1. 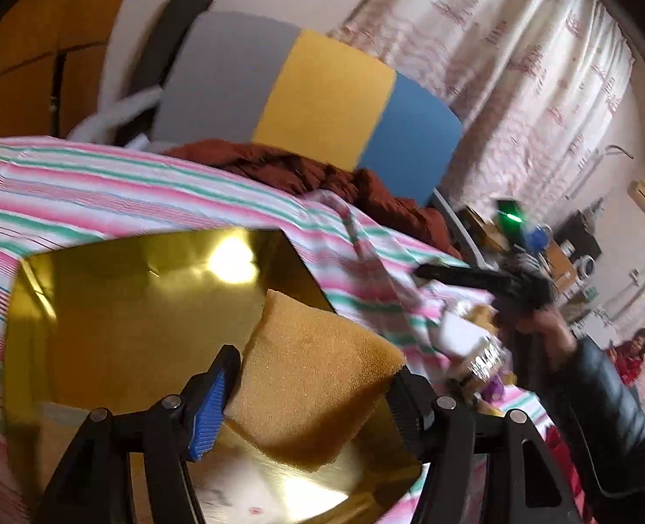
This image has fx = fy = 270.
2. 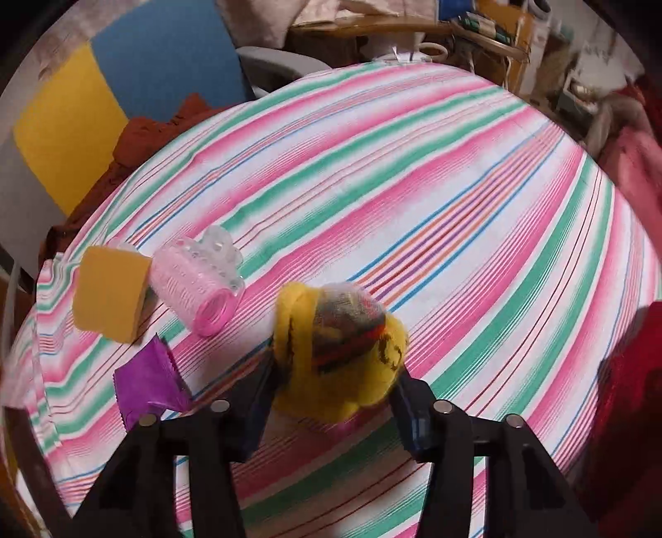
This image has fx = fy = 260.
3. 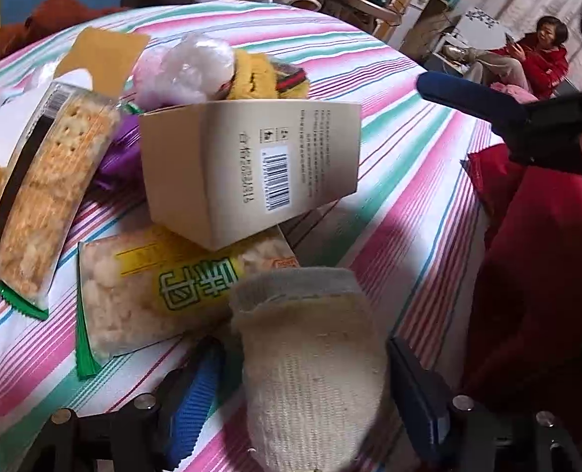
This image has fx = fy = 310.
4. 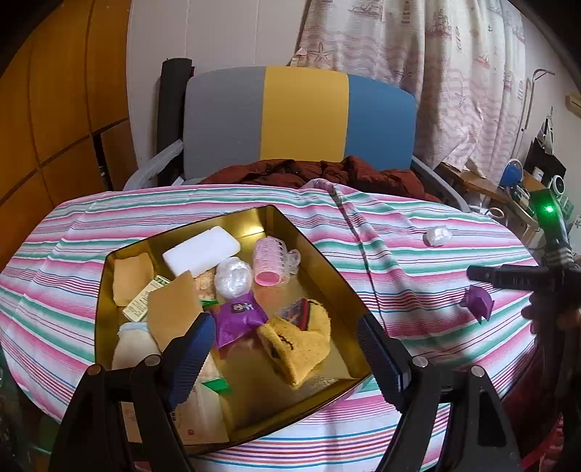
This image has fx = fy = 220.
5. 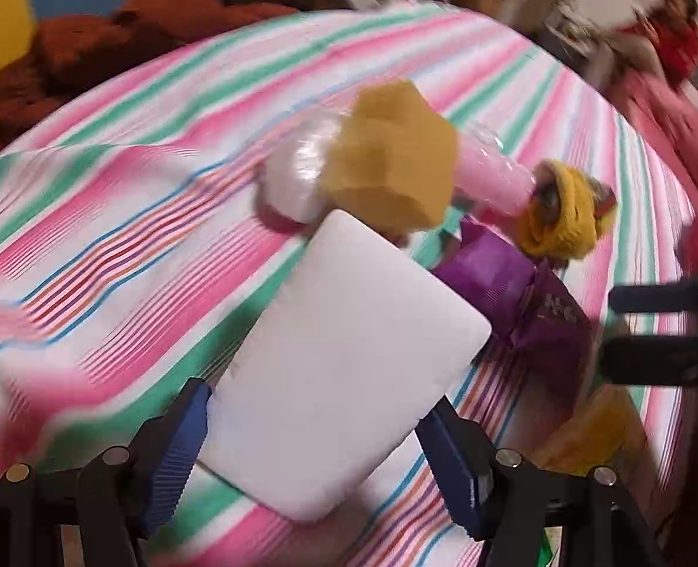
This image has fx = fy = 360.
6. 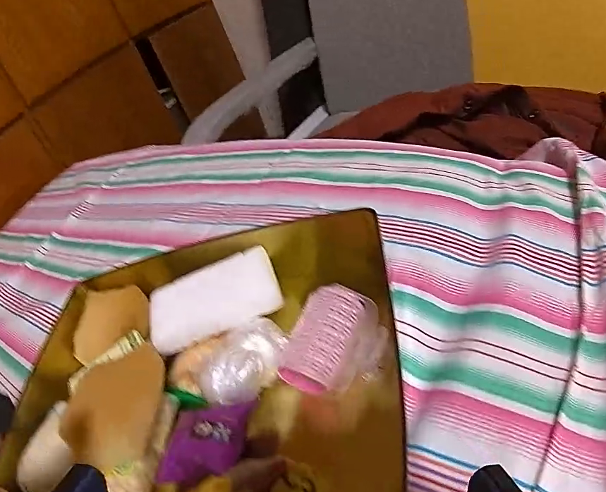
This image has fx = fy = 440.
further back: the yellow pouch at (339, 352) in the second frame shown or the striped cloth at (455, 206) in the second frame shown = The striped cloth.
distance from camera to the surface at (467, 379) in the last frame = 9.1 inches.
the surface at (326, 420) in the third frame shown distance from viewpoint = 3.3 inches.
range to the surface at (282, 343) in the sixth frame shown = 10.7 inches.
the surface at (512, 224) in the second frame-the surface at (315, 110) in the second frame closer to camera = The surface at (512, 224) in the second frame.
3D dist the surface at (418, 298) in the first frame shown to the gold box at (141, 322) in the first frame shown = 15.0 inches.
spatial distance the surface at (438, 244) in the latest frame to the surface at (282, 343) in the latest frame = 5.7 inches.
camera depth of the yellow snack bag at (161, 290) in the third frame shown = 4.5 inches.
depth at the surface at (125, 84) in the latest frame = 43.2 inches.
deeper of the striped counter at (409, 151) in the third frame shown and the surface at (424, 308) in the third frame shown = The striped counter at (409, 151) in the third frame shown.
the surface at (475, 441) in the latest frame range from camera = 7.9 inches.
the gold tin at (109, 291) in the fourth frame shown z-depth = 8.9 inches.
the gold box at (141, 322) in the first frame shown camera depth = 7.5 inches.
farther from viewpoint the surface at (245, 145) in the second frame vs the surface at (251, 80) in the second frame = The surface at (251, 80) in the second frame.
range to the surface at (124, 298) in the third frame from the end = 9.2 inches.
